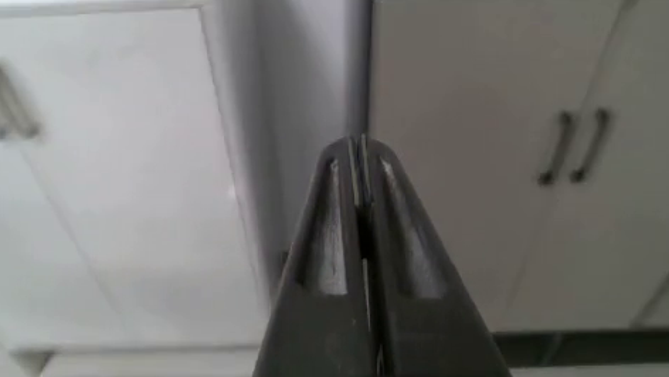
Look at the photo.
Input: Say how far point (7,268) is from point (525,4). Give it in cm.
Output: 96.1 cm.
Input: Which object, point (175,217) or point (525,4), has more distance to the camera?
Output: Point (175,217).
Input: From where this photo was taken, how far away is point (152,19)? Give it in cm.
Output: 51.4 cm.
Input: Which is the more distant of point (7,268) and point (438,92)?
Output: Point (7,268).
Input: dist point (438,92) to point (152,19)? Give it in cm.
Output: 36.6 cm.
